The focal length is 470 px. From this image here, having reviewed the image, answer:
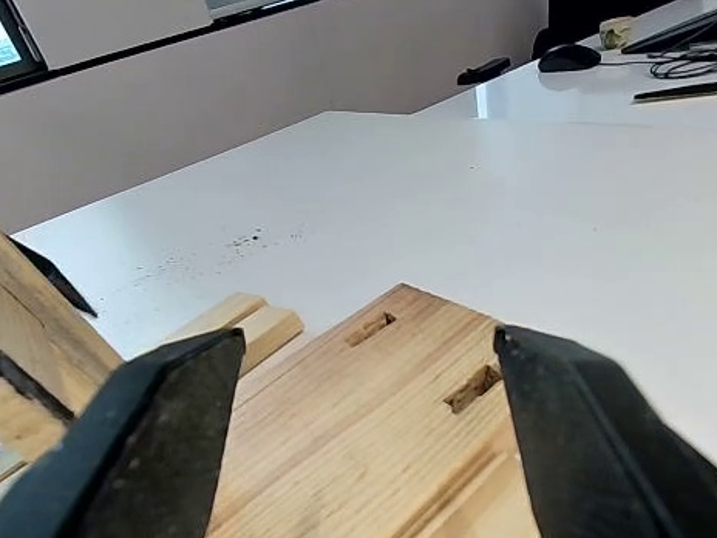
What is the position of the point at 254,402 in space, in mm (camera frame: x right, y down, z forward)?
(-51, 65, 227)

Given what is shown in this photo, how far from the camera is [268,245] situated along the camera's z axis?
0.503 m

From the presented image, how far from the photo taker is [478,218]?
0.416 m

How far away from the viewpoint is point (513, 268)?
1.090 ft

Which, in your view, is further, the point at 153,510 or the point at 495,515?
the point at 495,515

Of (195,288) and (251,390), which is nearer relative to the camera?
(251,390)

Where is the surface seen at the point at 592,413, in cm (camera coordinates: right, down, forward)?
(3.1, 1.9, 6.0)

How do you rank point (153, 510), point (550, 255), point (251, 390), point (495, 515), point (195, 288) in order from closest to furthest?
point (153, 510)
point (495, 515)
point (251, 390)
point (550, 255)
point (195, 288)

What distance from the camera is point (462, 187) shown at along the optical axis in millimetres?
485

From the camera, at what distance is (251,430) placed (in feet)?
0.694

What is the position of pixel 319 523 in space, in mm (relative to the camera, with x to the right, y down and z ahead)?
(-14, 90, 159)

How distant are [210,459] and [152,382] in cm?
2.2

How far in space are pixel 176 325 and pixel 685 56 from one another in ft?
2.457

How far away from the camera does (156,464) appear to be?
0.215 ft

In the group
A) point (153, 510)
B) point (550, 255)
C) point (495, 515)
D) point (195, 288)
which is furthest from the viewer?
point (195, 288)

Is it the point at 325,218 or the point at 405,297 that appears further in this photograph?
the point at 325,218

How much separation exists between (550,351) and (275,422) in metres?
0.162

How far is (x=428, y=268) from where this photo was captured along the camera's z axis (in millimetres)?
367

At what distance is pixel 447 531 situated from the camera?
0.514 ft

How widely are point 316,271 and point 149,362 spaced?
0.347 meters

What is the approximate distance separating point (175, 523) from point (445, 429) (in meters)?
0.129

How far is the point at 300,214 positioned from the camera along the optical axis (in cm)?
55.2

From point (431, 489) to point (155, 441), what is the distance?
0.396 feet
